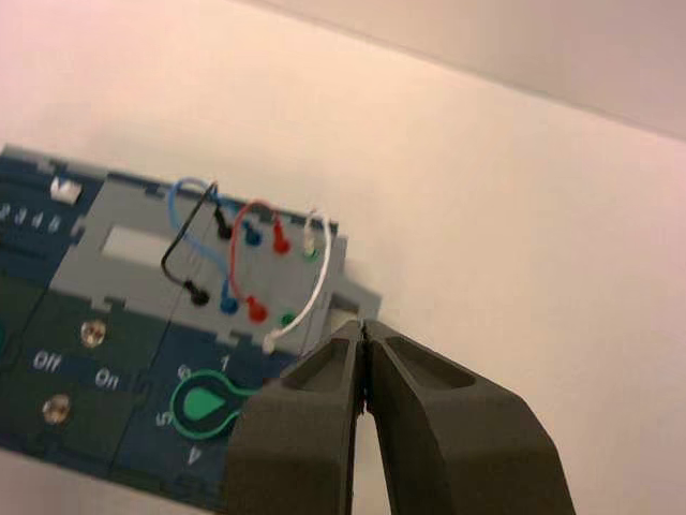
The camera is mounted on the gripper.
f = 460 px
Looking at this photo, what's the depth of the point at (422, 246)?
17.3 inches.
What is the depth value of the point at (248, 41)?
21.0 inches.
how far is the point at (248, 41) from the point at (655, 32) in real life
16.5 inches.
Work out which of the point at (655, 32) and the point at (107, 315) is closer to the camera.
The point at (107, 315).
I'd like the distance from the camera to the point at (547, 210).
18.1 inches.
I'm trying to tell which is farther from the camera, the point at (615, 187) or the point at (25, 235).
The point at (615, 187).
